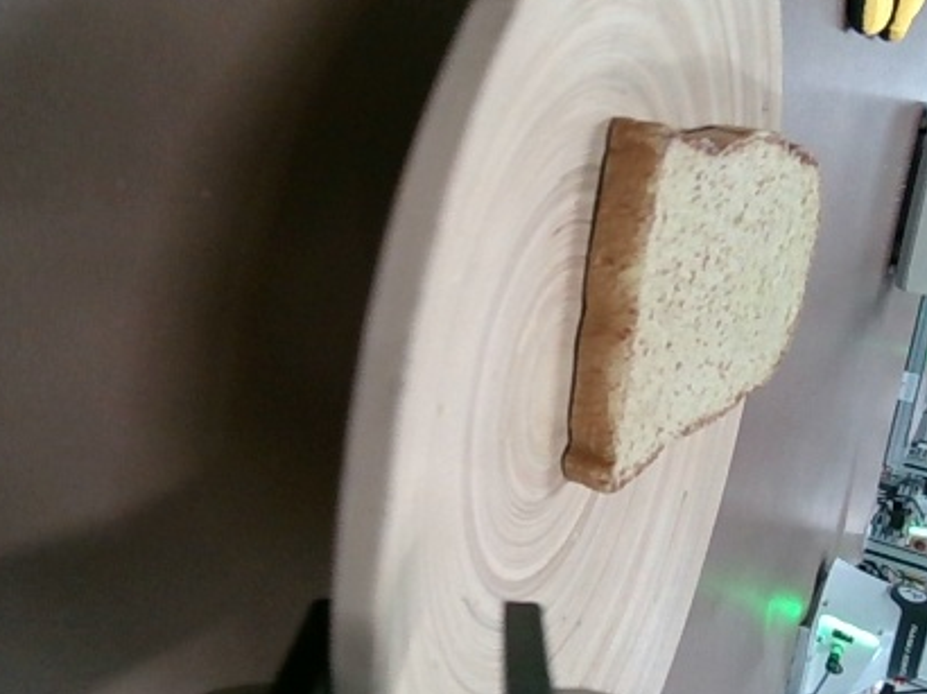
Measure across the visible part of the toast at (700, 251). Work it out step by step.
True size ≈ 10.4 cm
Endpoints: (671, 445), (719, 128)
Size in pixels = √((719 - 671)² + (445 - 128)²) = 321 px
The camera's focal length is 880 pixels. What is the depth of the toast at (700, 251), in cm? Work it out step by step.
Distance from the camera = focal length · true size / size in pixels = 880 · 10.4 / 321 = 28.5 cm
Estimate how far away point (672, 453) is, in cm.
34.3
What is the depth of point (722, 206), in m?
0.277
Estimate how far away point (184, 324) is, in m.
0.165
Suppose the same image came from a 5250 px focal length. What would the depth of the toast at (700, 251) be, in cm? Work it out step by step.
Distance from the camera = focal length · true size / size in pixels = 5250 · 10.4 / 321 = 170.1 cm
